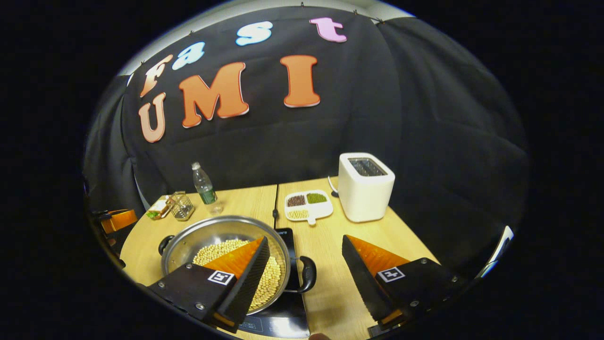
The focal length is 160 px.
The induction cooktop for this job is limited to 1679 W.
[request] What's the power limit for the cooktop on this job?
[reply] 1679 W
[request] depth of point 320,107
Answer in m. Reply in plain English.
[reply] Its depth is about 0.660 meters.
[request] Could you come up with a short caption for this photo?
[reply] A gripper reaches over a tabletop cooking setup in front of a black curtain.
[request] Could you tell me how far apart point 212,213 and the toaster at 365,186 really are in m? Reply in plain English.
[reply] Just about 0.579 meters.
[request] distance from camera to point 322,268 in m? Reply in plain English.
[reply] I'd estimate 0.313 meters.
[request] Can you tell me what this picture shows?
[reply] A fisheye view shows two black and orange gripper jaws over a light wooden table with a large pan of pale yellow bits, a divided white dish, a bottle and a white appliance, in front of a black curtain with colourful letters.
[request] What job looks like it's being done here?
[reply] It looks like a cooking task with a large pan is being done with a gripper.
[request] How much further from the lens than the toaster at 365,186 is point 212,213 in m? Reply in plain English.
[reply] Something like 0.128 meters.
